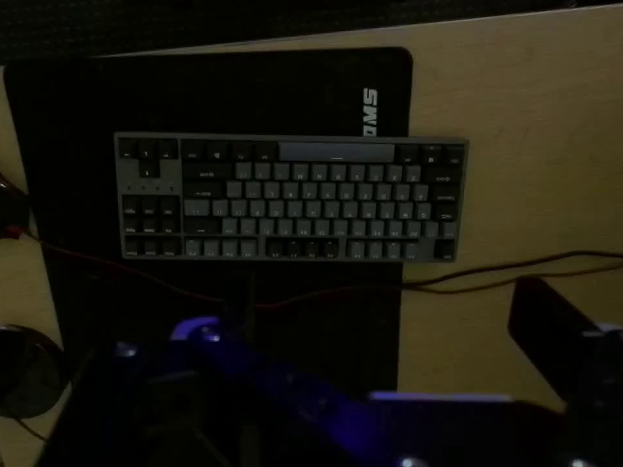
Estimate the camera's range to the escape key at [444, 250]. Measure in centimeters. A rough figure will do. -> Around 52 centimetres
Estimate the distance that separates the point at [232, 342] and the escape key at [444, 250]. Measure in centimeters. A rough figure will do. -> Around 43 centimetres
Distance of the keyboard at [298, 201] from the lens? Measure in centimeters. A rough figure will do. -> Around 49 centimetres
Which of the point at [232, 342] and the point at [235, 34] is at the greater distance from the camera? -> The point at [235, 34]
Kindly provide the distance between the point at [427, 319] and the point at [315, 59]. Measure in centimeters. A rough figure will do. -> Around 32 centimetres
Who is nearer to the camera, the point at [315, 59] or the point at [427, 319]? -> The point at [315, 59]
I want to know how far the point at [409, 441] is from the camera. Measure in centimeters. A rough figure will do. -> Around 8 centimetres
